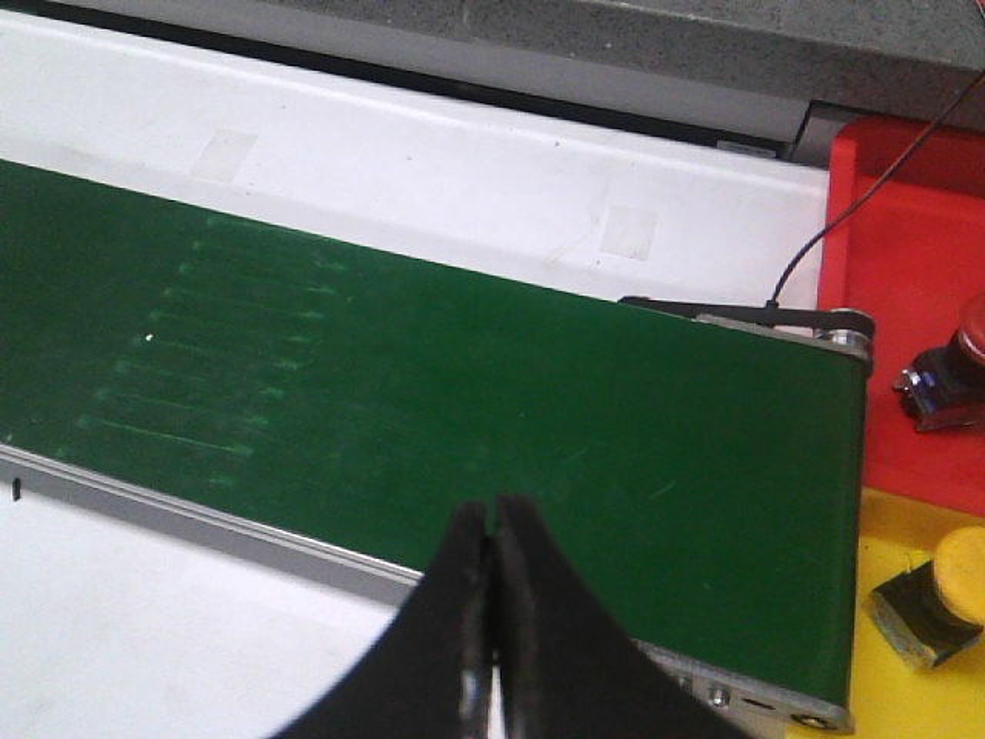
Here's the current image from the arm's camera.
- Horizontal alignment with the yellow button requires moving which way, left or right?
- right
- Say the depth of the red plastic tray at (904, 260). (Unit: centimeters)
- 44.6 centimetres
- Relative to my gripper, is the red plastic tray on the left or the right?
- right
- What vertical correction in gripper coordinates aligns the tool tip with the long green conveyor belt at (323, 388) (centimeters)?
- down: 6.2 centimetres
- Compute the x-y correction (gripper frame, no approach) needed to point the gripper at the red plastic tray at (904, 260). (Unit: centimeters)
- right: 24.3 centimetres / down: 3.5 centimetres
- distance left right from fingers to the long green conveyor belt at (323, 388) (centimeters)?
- left: 7.5 centimetres
